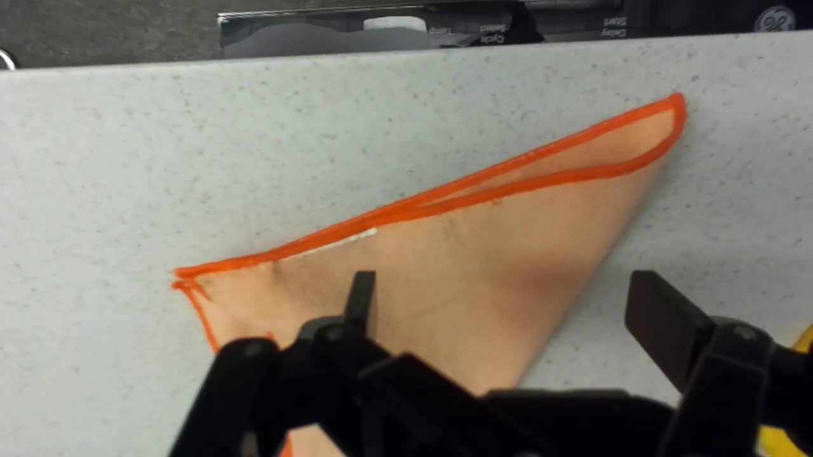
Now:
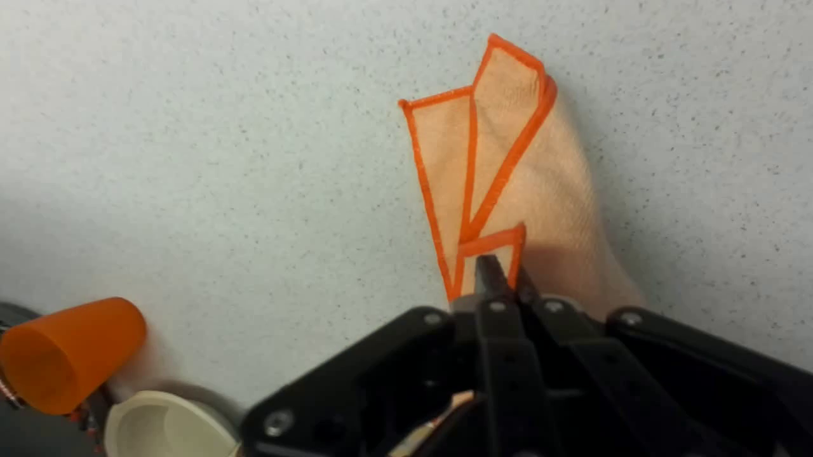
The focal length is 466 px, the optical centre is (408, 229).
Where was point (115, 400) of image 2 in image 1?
out of view
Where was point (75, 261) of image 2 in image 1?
out of view
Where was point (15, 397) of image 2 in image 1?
out of view
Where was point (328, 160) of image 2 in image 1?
[106, 358]
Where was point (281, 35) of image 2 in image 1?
[1, 244]
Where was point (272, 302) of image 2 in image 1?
out of view
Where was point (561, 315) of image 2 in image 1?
on the gripper
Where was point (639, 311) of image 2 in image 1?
on the gripper
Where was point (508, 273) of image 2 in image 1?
on the gripper
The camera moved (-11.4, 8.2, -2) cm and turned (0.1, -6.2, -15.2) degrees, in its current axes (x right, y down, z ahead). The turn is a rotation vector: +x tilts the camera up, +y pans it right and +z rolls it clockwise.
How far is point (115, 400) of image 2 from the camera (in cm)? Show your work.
Match in image 1: out of view, so can't triangulate
Estimated depth: about 46.1 cm
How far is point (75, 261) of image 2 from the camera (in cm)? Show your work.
Match in image 1: out of view, so can't triangulate
Estimated depth: about 42.2 cm
